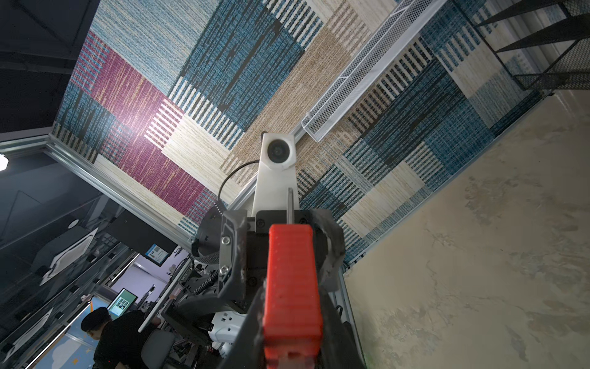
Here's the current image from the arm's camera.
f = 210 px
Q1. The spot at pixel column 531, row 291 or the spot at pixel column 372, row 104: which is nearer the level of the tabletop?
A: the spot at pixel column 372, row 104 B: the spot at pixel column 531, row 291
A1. B

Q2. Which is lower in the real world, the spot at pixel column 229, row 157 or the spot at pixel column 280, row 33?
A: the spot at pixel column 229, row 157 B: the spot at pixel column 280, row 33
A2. A

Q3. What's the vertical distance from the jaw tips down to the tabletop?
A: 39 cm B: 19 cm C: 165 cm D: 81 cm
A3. A

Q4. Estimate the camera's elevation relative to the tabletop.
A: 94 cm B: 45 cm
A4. B

